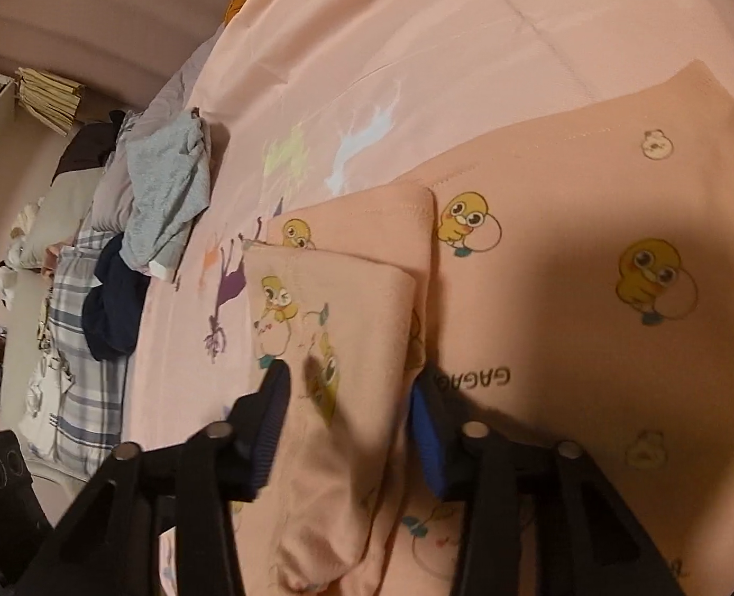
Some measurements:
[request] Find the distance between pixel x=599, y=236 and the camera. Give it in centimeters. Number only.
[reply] 8.2
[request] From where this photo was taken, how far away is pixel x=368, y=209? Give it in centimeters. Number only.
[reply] 13.3
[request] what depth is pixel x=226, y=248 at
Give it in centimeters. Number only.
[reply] 29.1
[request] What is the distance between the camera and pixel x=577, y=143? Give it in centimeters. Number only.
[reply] 9.1
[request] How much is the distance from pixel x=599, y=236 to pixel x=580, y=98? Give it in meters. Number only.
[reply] 0.062
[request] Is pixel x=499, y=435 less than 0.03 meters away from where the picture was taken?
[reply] No.
